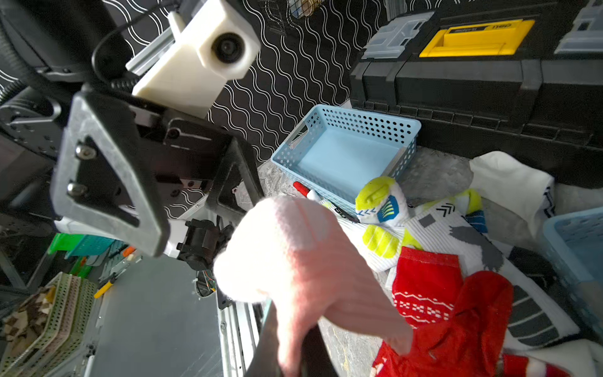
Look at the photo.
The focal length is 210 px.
### Okay, how far behind the surface at (430, 298) does the empty blue basket at pixel (358, 114) sit, in cm?
23.2 cm.

### depth of the surface at (529, 214)
Answer in cm.
30.7 cm.

### In this photo, does the surface at (355, 79) lie less than 60 cm from the point the shot was taken from? (Y/N)
Y.

### Can you tell how far the surface at (494, 333) is from the camera, in cm?
23.4 cm.

